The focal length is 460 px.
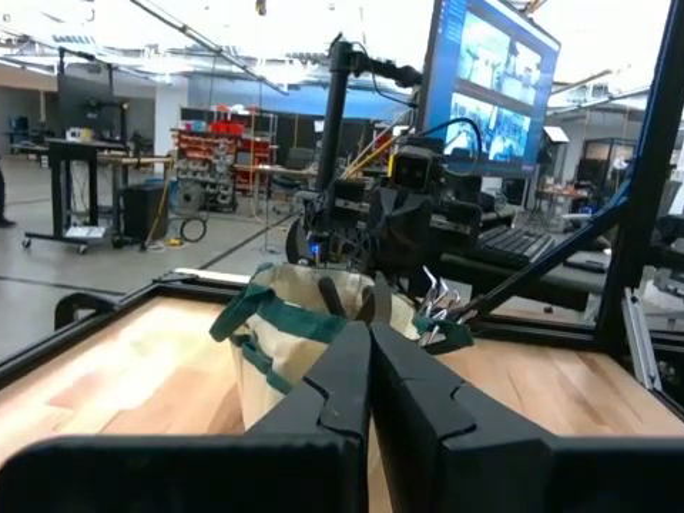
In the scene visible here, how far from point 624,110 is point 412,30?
7.472 ft

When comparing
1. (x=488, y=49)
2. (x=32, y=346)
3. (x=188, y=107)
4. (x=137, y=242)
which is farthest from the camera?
(x=188, y=107)

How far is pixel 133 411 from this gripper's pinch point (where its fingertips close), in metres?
0.403

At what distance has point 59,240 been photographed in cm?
394.1

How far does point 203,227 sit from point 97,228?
4.116ft

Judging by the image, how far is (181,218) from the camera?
537.7cm

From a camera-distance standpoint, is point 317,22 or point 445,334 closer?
point 445,334

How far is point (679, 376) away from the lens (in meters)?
0.692

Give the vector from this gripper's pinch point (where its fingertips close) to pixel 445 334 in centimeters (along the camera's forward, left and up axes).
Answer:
(24.4, -7.2, -3.9)

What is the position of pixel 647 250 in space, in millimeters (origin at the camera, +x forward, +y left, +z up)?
(671, -438, 9)

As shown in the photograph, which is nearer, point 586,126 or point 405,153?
point 405,153

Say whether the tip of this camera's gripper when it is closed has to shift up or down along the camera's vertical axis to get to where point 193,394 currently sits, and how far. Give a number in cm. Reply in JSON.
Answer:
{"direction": "down", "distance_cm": 12.3}

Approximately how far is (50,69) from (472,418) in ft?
20.361

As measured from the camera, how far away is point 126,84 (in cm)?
507.9

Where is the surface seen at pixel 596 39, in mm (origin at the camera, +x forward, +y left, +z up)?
(4459, -2423, 2073)

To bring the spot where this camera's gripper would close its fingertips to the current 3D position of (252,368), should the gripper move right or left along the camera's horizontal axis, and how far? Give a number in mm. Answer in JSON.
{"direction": "left", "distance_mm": 70}

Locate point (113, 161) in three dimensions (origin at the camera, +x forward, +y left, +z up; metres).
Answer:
(4.118, 2.083, 0.861)

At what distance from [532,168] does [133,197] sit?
3728mm

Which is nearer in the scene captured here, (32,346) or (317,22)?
(32,346)

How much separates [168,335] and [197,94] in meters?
5.264

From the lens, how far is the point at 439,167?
574 millimetres

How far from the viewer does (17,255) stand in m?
3.658

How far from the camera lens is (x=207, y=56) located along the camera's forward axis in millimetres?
5098

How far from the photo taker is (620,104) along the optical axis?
4692mm

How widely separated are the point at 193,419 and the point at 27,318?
2.691 m

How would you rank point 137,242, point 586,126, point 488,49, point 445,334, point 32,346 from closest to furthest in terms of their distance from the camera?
point 445,334 < point 32,346 < point 488,49 < point 137,242 < point 586,126

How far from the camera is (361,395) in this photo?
0.070 meters
